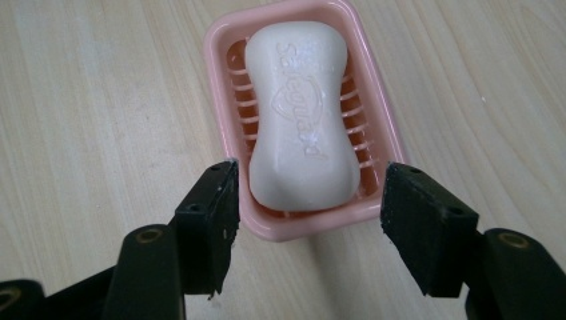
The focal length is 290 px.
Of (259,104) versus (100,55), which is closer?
(259,104)

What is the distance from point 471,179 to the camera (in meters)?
0.170

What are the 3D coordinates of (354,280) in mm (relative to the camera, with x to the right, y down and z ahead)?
(40, 67, 161)

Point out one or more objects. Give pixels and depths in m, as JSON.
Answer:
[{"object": "pink soap dish", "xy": [383, 131], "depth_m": 0.146}]

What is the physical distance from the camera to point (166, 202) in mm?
171

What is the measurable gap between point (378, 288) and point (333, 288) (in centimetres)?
2.5

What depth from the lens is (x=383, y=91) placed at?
0.149 m

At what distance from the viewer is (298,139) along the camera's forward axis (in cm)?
12.6

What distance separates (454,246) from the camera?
0.066 m

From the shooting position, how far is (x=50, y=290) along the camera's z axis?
162 mm

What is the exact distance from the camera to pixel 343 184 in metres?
0.128

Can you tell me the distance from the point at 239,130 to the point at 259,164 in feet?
0.087

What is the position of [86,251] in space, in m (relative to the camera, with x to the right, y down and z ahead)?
(-0.113, 0.053, 0.166)

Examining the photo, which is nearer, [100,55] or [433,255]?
[433,255]

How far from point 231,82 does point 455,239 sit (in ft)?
0.408

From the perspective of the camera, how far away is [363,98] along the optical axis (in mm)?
155

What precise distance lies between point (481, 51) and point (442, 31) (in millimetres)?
27

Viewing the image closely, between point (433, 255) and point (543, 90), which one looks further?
point (543, 90)
